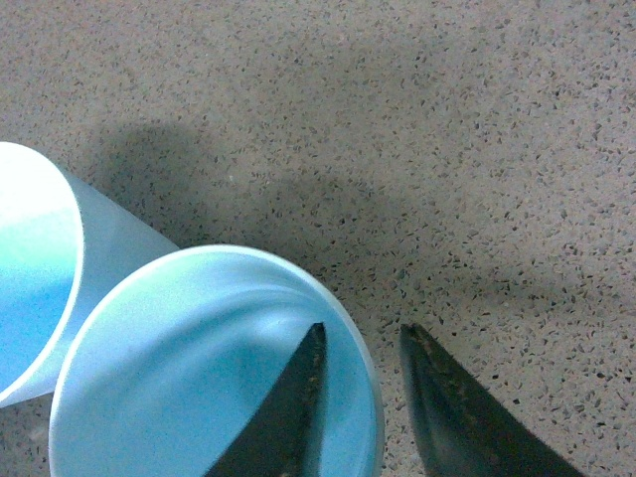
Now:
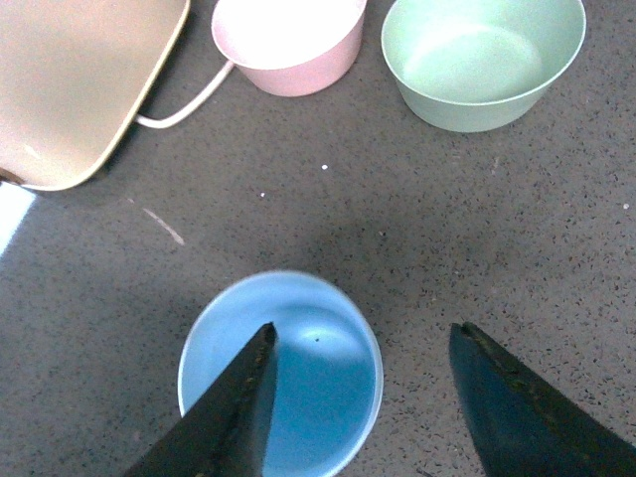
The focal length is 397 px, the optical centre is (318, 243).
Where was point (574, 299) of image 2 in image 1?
[432, 150]
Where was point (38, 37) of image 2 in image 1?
out of view
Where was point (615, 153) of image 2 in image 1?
out of view
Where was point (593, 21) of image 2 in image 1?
out of view
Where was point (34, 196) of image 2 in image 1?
out of view
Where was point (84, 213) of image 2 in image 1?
out of view
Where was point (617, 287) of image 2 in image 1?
[478, 127]
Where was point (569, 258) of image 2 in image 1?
[423, 104]
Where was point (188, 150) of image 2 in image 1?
out of view
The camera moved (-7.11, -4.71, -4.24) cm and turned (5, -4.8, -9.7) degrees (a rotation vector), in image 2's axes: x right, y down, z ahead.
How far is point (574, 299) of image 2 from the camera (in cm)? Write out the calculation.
Same point in image 1: (432, 150)
Lens distortion: small
Corrected for the turn = (432, 150) rotated by (-5, 4.8, 9.7) degrees = (478, 207)
Parallax in x = 478 - 574 = -96 px
Pixels from centre = 478 - 318 = 160 px
Depth = (focal length * move right - pixels from centre * move ahead) / parallax = (397 * (-7.11) - 160 * (-4.24)) / (-96) = (-2822.67 - (-678.4)) / (-96) = -2144.27 / (-96) = 22.3 cm
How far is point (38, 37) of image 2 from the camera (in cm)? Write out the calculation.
Same point in image 1: out of view, so can't triangulate
Estimated depth ~ 25.1 cm
